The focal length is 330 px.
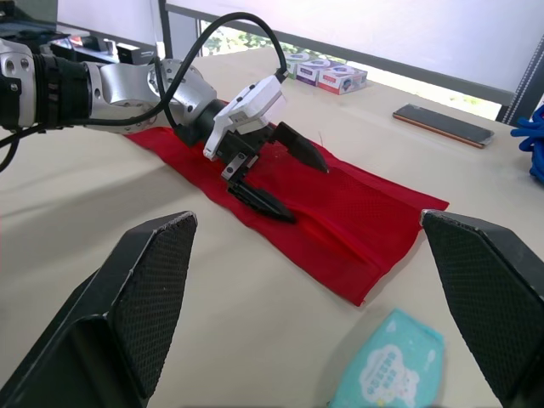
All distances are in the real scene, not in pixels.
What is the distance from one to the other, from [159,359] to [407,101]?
26.58 inches

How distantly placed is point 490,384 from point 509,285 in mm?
25

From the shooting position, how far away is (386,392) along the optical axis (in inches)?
7.46

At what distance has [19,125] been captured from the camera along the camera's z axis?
0.892ft

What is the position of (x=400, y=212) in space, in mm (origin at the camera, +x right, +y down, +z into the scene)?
(135, 9, 348)

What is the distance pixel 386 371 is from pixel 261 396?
7.8 centimetres

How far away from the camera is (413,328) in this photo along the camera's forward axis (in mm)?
223

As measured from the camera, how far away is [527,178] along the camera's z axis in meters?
0.436

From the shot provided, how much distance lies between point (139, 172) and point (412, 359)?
1.109 ft

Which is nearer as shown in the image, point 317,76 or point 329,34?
point 317,76

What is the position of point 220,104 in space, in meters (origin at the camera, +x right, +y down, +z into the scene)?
(-0.054, -0.101, 0.340)

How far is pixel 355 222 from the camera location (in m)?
0.331

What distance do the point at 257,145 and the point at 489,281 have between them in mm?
270

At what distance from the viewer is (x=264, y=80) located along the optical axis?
0.942ft

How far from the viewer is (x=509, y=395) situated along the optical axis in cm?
6.6

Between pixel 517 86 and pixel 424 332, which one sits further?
pixel 517 86

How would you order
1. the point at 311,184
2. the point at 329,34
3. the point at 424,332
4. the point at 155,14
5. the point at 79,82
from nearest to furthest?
the point at 424,332 < the point at 79,82 < the point at 311,184 < the point at 329,34 < the point at 155,14

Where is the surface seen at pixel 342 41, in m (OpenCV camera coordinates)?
(0.186, -0.436, 0.884)

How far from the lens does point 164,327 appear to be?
7.6cm

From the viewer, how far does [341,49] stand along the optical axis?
0.893 m

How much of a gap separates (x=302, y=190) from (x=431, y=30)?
0.630 meters

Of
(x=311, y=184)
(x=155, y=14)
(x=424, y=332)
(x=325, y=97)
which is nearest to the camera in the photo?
(x=424, y=332)
